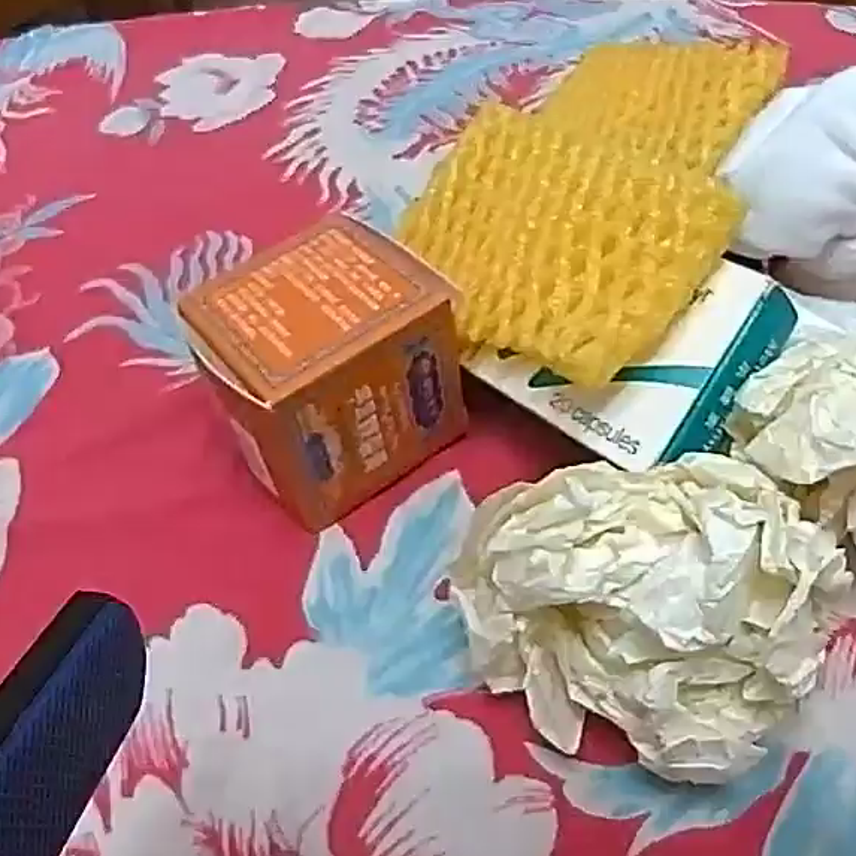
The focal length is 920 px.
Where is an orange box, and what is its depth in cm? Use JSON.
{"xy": [330, 347], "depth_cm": 18.6}
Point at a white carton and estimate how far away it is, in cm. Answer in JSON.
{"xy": [662, 408], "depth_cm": 18.5}
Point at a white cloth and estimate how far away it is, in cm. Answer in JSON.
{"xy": [828, 199], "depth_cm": 22.5}
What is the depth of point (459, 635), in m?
0.188
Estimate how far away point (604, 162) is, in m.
0.208
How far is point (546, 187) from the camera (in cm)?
21.1
